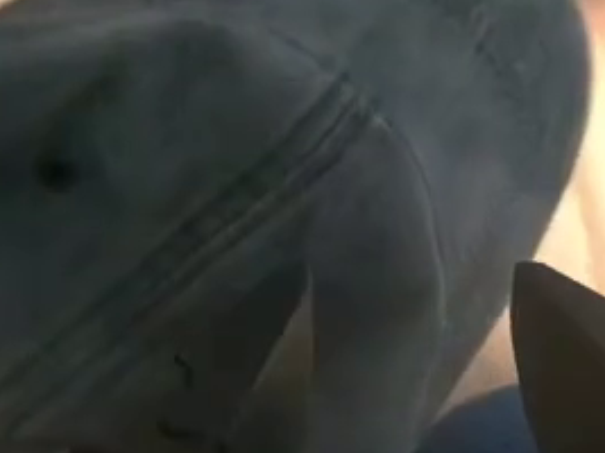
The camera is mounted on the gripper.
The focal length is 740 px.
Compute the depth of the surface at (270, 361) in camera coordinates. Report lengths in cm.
Somewhere near 7.5 cm.
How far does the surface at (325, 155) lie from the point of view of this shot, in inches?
Depth: 4.9 in.
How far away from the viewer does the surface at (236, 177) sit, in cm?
It's about 12.4 cm away.
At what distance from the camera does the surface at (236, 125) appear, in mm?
Close to 123 mm.
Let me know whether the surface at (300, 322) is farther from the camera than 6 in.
No.
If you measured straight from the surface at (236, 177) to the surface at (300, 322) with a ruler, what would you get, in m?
They're about 0.042 m apart.
